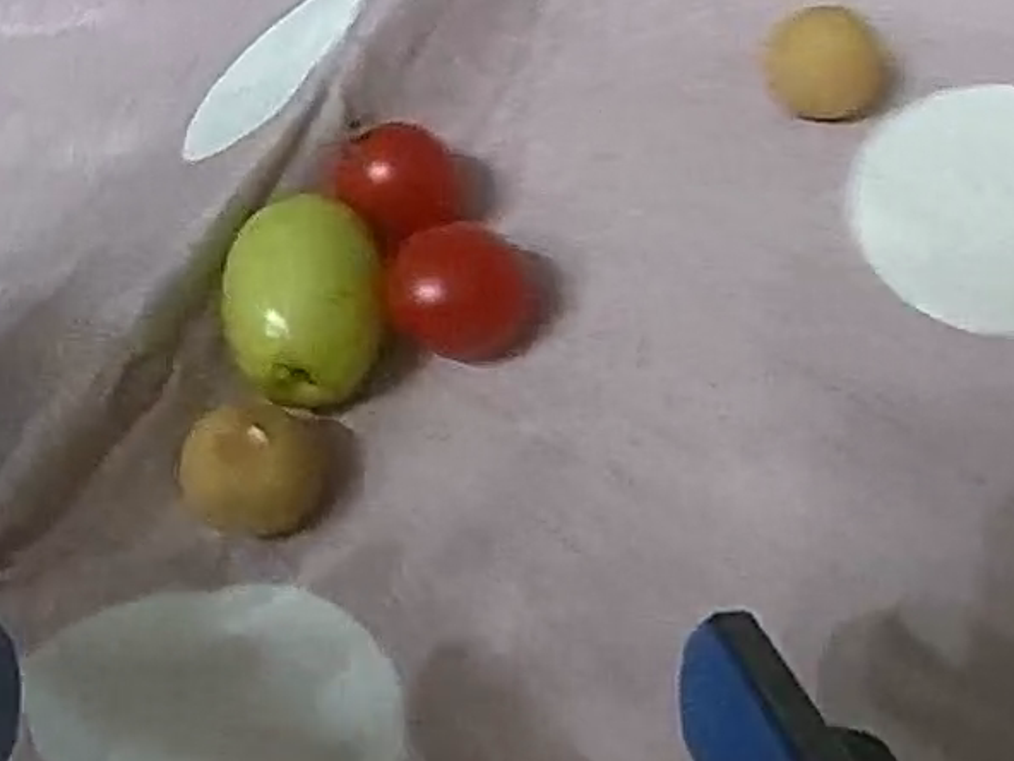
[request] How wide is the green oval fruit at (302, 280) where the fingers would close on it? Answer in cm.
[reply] around 3.2 cm
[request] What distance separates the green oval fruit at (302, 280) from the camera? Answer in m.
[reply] around 0.208 m
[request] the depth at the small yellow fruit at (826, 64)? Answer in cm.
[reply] around 21.1 cm
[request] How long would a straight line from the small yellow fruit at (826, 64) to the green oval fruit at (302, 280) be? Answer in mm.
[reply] around 125 mm
